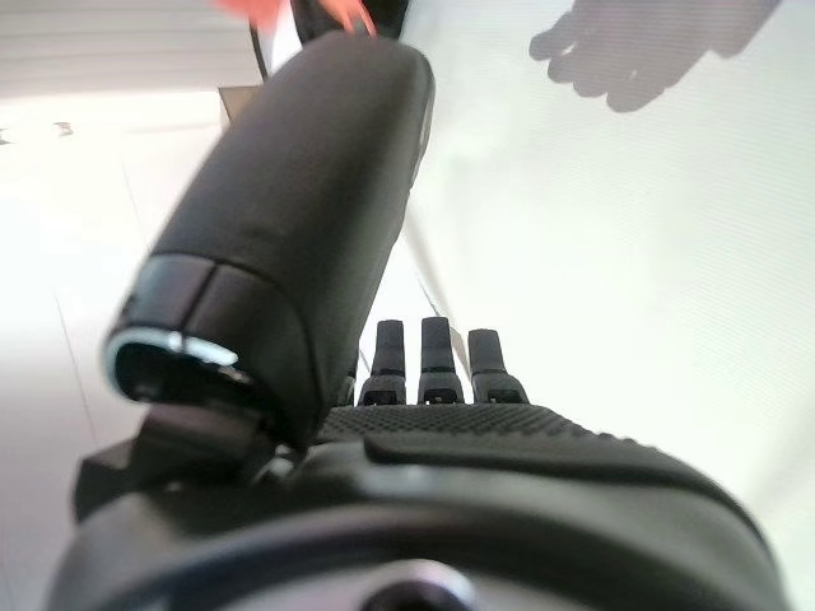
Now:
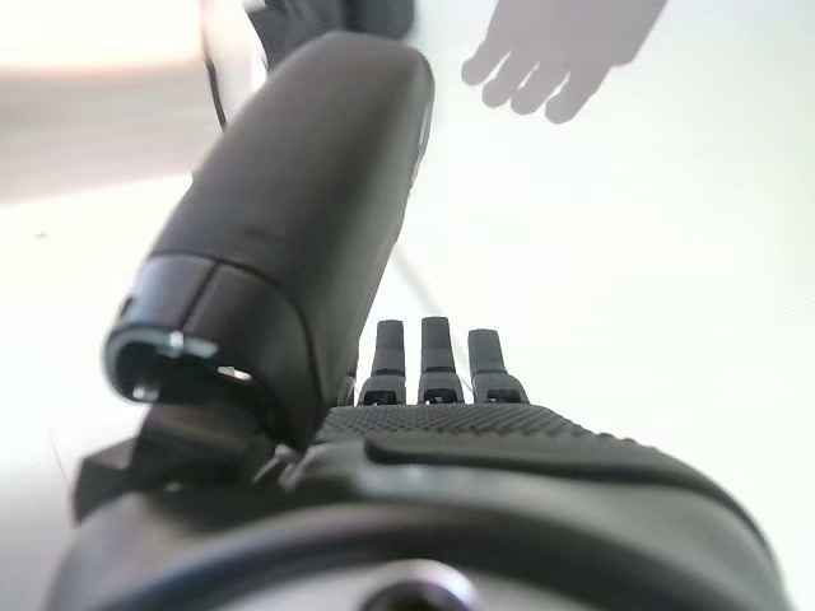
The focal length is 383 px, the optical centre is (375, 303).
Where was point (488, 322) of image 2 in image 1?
[456, 252]
